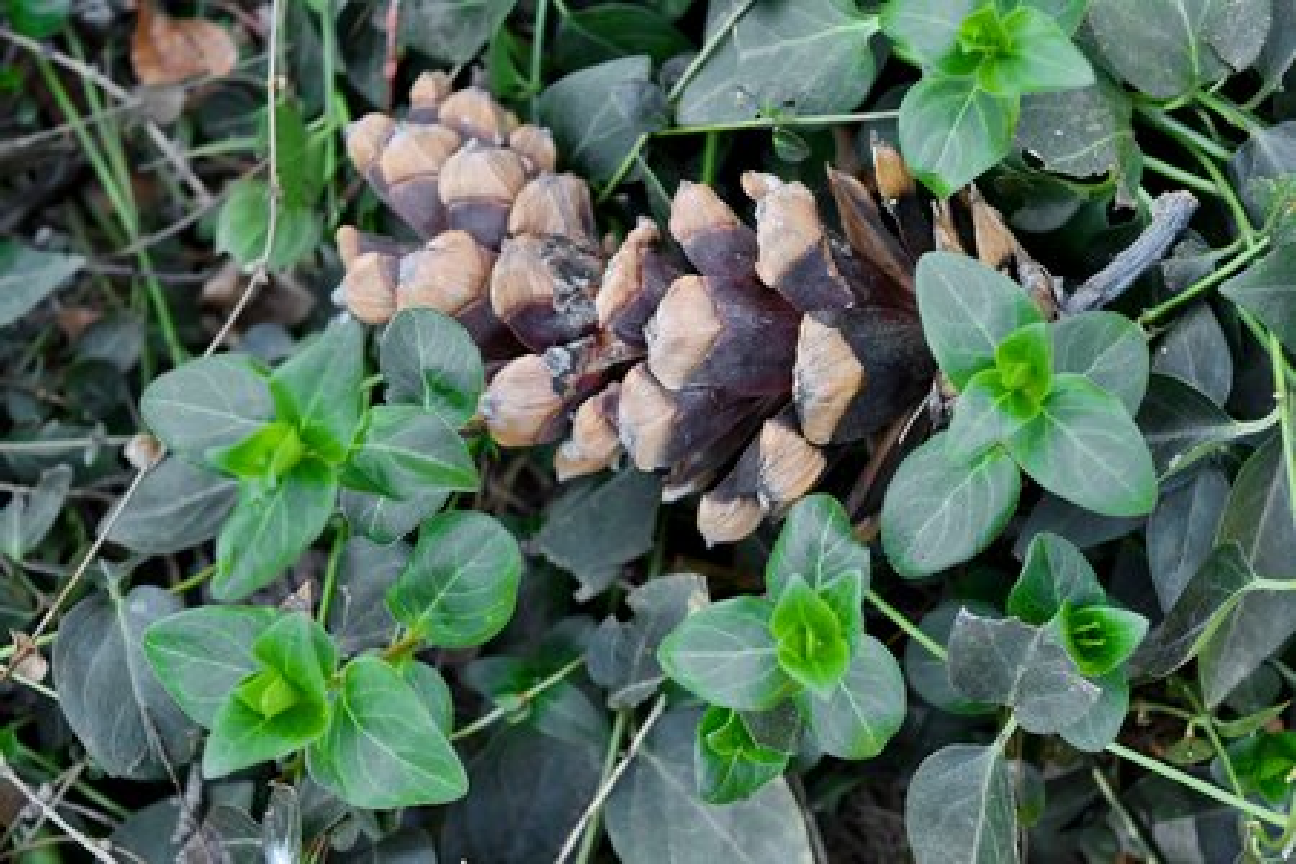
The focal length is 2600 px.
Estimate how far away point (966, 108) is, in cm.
49.8
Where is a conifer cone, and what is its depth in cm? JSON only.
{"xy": [660, 303], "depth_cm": 51.5}
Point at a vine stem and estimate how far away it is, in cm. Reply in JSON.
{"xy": [522, 698], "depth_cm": 57.1}
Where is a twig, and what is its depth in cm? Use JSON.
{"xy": [1136, 254], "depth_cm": 51.8}
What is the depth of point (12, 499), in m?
0.61
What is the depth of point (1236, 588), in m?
0.51
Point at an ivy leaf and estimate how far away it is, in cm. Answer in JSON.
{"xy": [119, 686], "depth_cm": 56.2}
